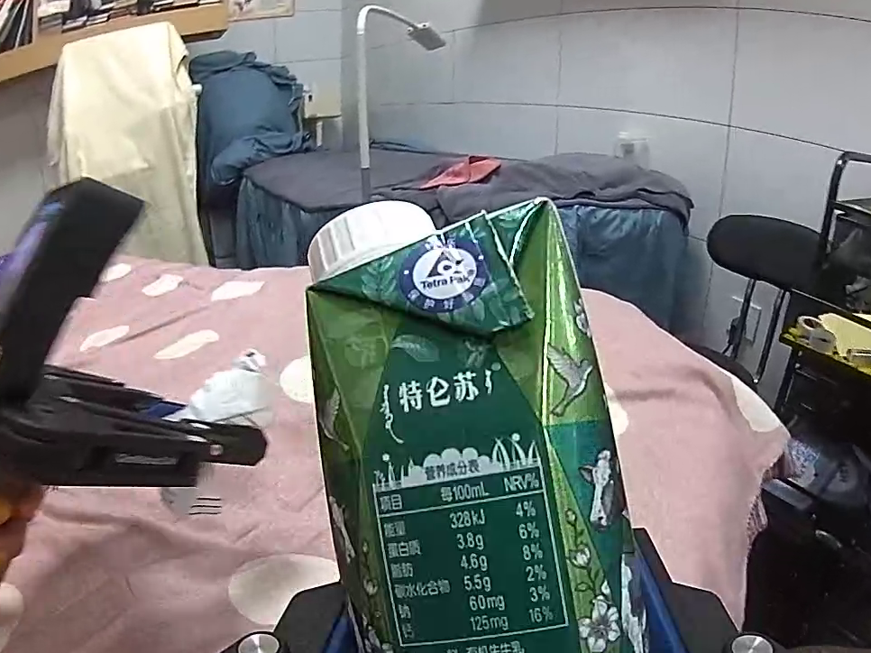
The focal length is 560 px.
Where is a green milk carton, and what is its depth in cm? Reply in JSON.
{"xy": [489, 546], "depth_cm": 7.7}
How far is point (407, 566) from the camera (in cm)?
7.8
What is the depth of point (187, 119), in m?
1.292
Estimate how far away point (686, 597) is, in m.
0.087
